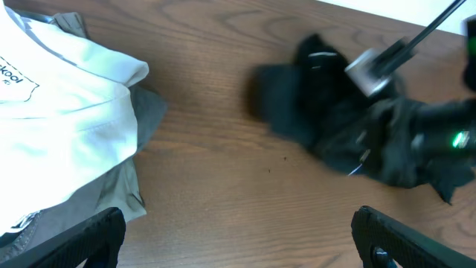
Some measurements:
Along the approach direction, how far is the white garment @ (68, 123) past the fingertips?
About 10.6 cm.

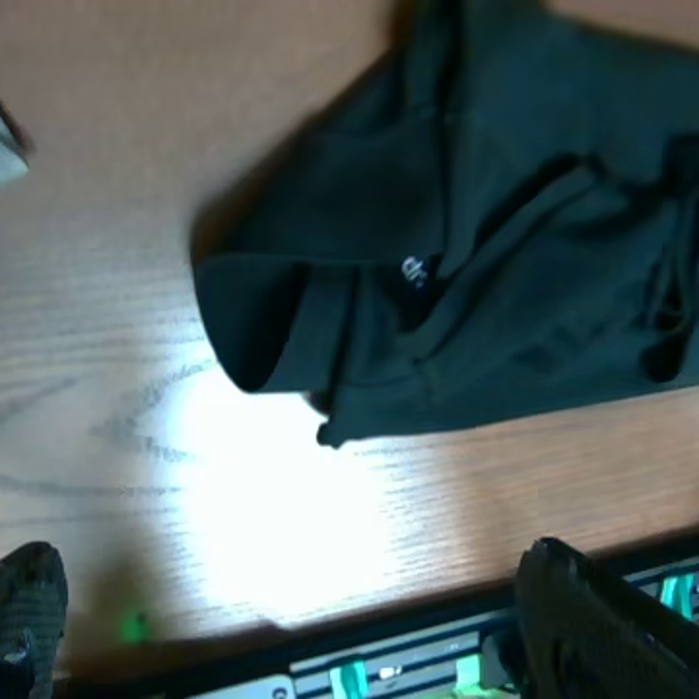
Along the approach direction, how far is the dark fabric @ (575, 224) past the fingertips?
About 23.2 cm.

